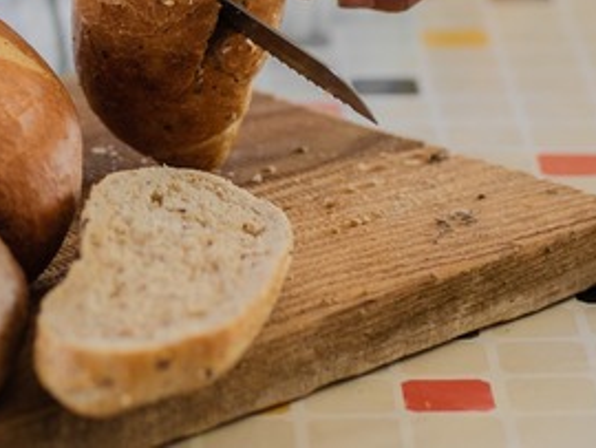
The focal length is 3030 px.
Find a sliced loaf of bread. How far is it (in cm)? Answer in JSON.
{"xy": [160, 290], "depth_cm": 103.2}
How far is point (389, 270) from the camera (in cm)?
112.3
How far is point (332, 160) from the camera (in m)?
1.247
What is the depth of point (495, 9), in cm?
154.1
